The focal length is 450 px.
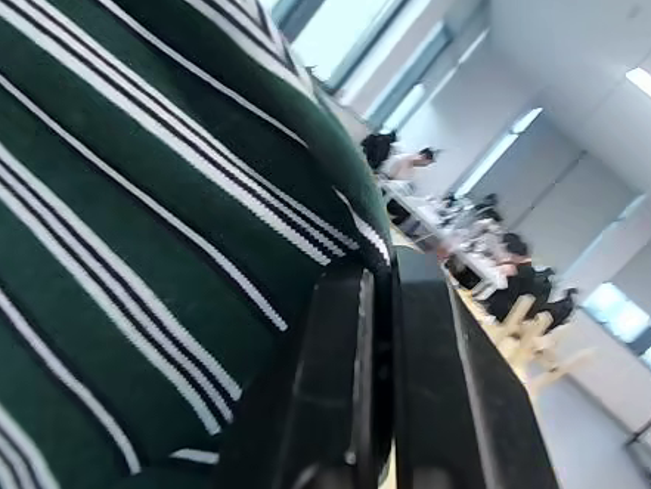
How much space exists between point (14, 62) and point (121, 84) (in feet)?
0.096

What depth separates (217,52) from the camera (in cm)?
10.1

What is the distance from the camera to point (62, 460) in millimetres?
110

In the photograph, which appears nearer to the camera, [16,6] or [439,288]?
[439,288]

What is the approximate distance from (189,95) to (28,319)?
6.5 centimetres

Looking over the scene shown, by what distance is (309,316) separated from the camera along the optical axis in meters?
0.068

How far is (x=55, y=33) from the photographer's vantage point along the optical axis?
0.356 feet

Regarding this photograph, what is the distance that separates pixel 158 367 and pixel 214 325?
1.6cm

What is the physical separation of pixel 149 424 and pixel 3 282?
1.98 inches

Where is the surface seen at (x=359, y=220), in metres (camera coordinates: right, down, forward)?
(0.007, -0.005, 0.087)

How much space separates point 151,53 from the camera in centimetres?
10.6

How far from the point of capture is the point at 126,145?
0.106m

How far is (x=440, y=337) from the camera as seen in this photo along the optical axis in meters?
0.063

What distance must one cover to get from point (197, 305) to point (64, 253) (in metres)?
0.035

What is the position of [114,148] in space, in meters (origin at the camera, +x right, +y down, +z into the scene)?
(-0.047, -0.022, 0.107)

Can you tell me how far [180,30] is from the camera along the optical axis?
103 millimetres

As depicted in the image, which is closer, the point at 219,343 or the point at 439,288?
the point at 439,288

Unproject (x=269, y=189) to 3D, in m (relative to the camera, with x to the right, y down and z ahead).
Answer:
(-0.012, -0.012, 0.099)

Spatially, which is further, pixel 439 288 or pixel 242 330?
pixel 242 330

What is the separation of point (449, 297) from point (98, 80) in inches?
3.59

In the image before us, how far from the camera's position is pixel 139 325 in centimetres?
10.4
